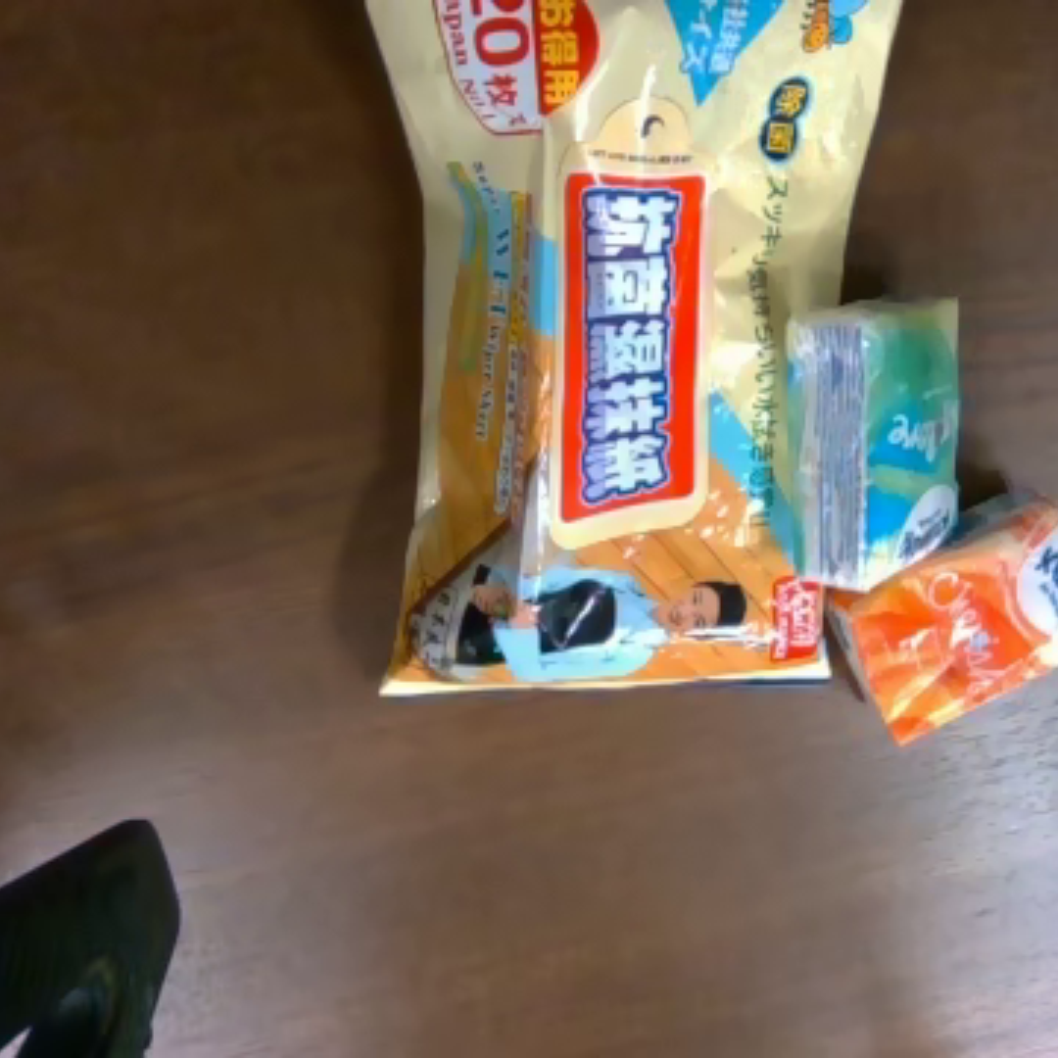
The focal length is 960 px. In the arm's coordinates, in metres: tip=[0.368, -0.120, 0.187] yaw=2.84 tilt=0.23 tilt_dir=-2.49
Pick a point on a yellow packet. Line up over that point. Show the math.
Yellow packet: pixel (633, 324)
Where the gripper would land: (565, 504)
Gap right in the picture ≈ 0.018 m
Gap up in the picture ≈ 0.043 m
Picture right, in the arm's axes = (cos(yaw), sin(yaw)) = (cos(2.84), sin(2.84)) = (-0.955, 0.297)
Picture up, in the arm's axes = (-sin(yaw), cos(yaw)) = (-0.297, -0.955)
Move = gap right × picture right + gap up × picture up = 0.018 × (-0.955, 0.297) + 0.043 × (-0.297, -0.955) = (-0.030, -0.036) m
New position = tip + move = (0.368, -0.120) + (-0.030, -0.036) = (0.338, -0.156) m
Length of the move = √((-0.030)² + (-0.036)²) = 0.047 m
Lined up before moving (within 0.02 m)? 0.047 ≥ 0.02, so no
